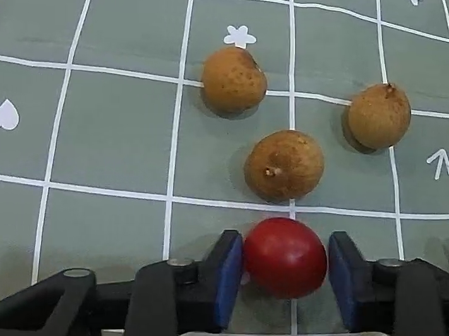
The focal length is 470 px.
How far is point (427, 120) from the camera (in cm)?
21.7
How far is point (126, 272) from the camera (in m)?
0.154
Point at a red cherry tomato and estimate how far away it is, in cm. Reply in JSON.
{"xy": [283, 255], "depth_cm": 13.9}
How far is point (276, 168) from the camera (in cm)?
16.5
